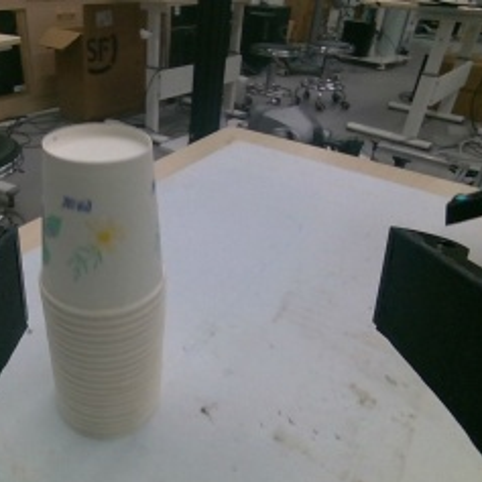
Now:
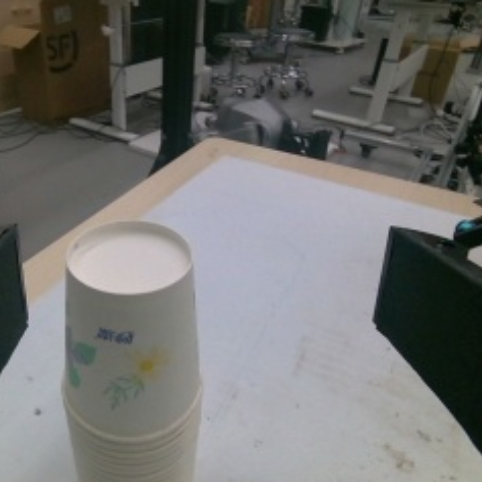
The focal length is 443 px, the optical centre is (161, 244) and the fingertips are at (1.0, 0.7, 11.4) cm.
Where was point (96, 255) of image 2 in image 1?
[70, 147]
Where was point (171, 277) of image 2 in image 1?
[129, 154]
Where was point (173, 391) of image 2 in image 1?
[131, 272]
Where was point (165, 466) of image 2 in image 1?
[124, 351]
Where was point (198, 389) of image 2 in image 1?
[159, 282]
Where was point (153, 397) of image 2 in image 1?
[111, 272]
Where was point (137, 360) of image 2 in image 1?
[95, 230]
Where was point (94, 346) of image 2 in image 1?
[60, 216]
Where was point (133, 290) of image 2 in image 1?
[92, 159]
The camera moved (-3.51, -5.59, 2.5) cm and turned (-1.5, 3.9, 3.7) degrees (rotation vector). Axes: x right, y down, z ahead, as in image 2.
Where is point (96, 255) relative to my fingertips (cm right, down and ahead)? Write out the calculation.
In image 1: (70, 147)
Lens distortion: small
With the camera's turn undone = (70, 147) rotated by (1.5, -3.9, -3.7) degrees = (31, 140)
Disparity in y = 140 - 255 = -115 px
Pixels from centre = 140 - 244 = -104 px
Depth = (focal length * move down - pixels from centre * move ahead) / disparity = (443 * (-5.59) - (-104) * 2.5) / (-115) = (-2476.37 - (-260)) / (-115) = -2216.37 / (-115) = 19.3 cm
Right of the camera = (x - centre x) * depth / focal length = (96 - 161) * 19.3 / 443 = -2.8 cm
Down from the camera = (y - centre y) * depth / focal length = (255 - 244) * 19.3 / 443 = 0.5 cm
From the fingertips = (right, down, depth) - fingertips = (-2.8, 0.5, 19.3) - (1.0, 0.7, 11.4) = (-3.8, -0.2, 7.9) cm
Is that point where the fingertips would close? no
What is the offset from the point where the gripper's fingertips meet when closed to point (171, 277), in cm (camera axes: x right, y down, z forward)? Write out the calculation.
In image 1: (129, 154)
Lens distortion: small
With the camera's turn undone = (129, 154) rotated by (1.5, -3.9, -3.7) degrees = (92, 144)
Disparity in y = 144 - 277 = -133 px
Pixels from centre = 144 - 244 = -100 px
Depth = (focal length * move down - pixels from centre * move ahead) / disparity = (443 * (-5.59) - (-100) * 2.5) / (-133) = (-2476.37 - (-250)) / (-133) = -2226.37 / (-133) = 16.7 cm
Right of the camera = (x - centre x) * depth / focal length = (171 - 161) * 16.7 / 443 = 0.4 cm
Down from the camera = (y - centre y) * depth / focal length = (277 - 244) * 16.7 / 443 = 1.2 cm
From the fingertips = (right, down, depth) - fingertips = (0.4, 1.2, 16.7) - (1.0, 0.7, 11.4) = (-0.6, 0.5, 5.3) cm
Is that point where the fingertips would close? no
